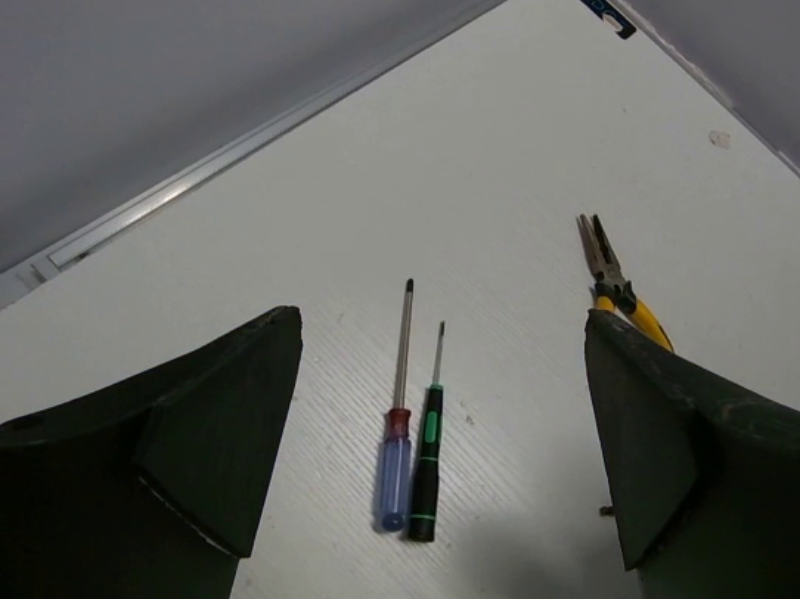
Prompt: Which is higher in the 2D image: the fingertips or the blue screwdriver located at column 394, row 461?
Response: The fingertips.

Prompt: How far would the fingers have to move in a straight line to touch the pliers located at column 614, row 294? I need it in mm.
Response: ~357 mm.

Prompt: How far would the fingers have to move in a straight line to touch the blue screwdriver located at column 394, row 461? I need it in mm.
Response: ~245 mm.

